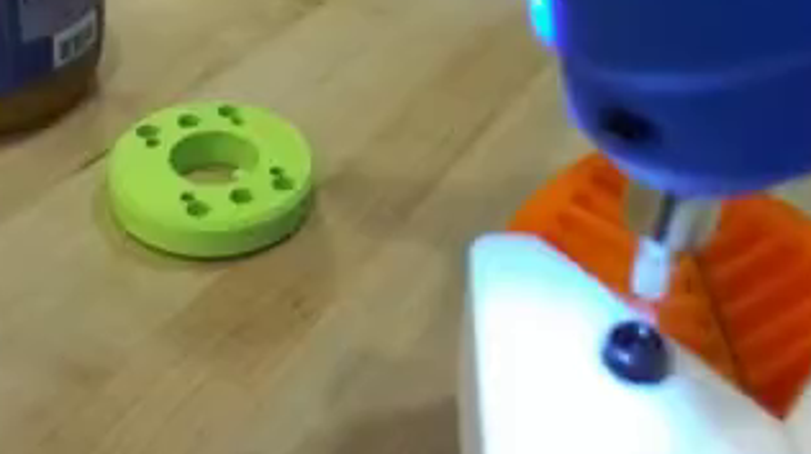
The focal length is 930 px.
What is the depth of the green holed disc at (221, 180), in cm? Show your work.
Physical size ≈ 8.4 cm
Opposite edges: (109, 180), (311, 180)
Size in pixels = 311 - 109 = 202 px
Depth = focal length * physical size / size in pixels = 930 * 8.4 / 202 = 38.7 cm
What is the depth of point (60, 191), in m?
0.408
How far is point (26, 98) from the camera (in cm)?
42.2
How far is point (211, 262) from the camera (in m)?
0.385
